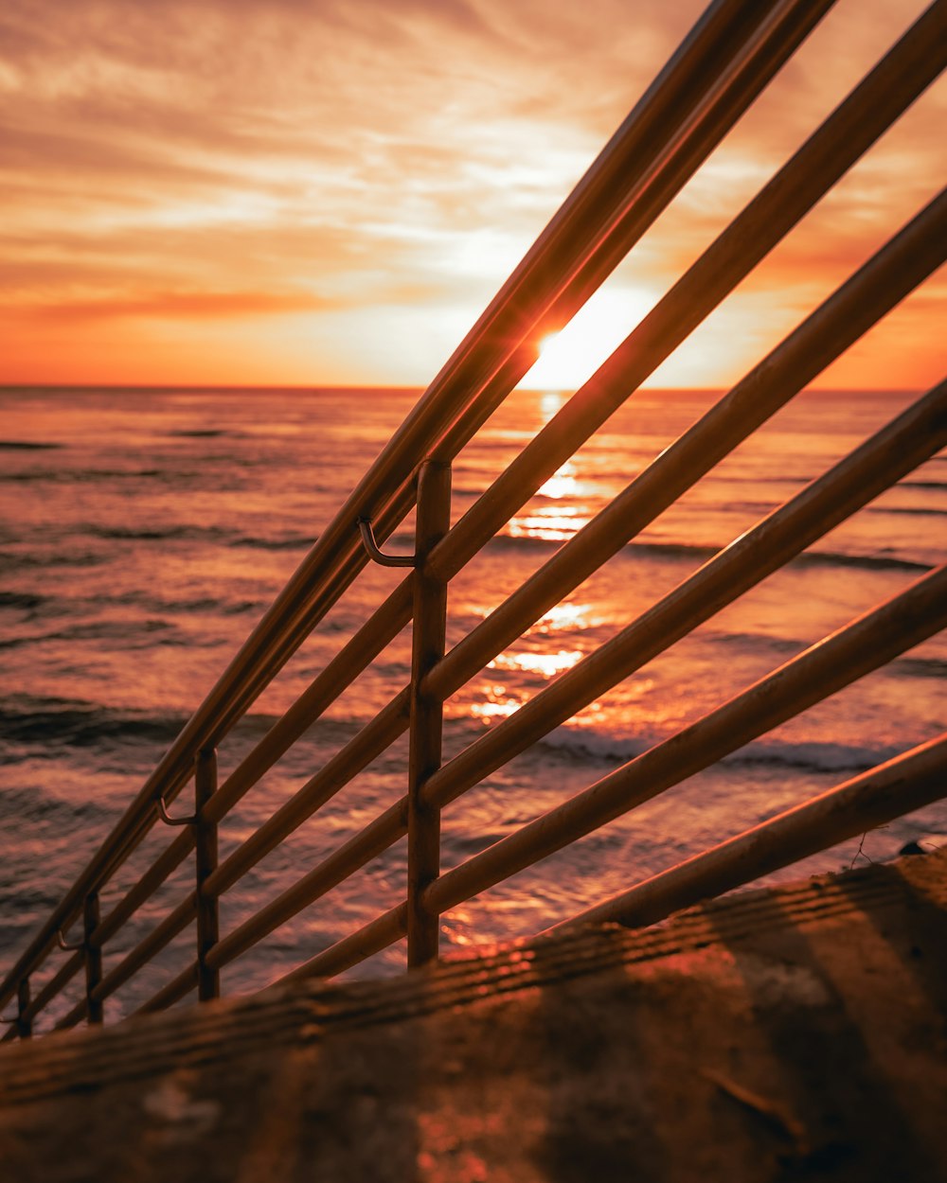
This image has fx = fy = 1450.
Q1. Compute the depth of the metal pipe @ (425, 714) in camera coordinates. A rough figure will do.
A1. About 254cm.

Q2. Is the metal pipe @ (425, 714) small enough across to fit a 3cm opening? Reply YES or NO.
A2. NO.

